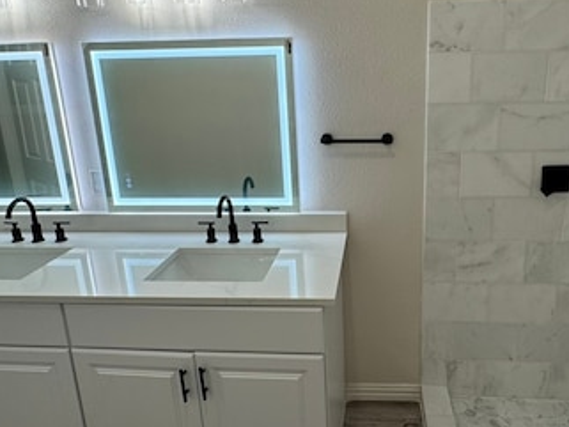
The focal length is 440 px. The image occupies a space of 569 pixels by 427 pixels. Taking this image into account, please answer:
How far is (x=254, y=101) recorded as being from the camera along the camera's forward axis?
6.62ft

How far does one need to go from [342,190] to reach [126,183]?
1058 millimetres

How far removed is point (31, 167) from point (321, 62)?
1514 mm

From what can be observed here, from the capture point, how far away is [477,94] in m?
1.73

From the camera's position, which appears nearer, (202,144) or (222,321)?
(222,321)

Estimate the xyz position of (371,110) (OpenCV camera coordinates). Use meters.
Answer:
(0.40, -0.46, 1.89)

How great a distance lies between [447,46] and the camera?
1714 mm

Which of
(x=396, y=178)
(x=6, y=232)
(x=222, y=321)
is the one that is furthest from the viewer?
(x=6, y=232)

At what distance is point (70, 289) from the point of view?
68.6 inches

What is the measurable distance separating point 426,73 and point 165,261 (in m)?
1.35

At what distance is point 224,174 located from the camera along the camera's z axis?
2.16 m

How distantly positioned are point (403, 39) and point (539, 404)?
186 cm

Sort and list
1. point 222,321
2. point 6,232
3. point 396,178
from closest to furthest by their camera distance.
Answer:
point 222,321 → point 396,178 → point 6,232

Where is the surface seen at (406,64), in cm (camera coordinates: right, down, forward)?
(54, -65, 180)

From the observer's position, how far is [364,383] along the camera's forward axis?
7.50 feet

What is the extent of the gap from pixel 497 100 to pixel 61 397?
2.09m

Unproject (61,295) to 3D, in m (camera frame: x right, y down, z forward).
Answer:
(-0.76, 0.28, 1.71)

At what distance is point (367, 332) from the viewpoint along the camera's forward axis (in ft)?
7.20

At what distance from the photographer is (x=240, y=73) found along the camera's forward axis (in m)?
1.99

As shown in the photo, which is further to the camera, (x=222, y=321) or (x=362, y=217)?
(x=362, y=217)

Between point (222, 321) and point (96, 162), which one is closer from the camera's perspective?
point (222, 321)

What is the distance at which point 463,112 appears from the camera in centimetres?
177

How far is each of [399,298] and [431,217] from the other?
451 millimetres
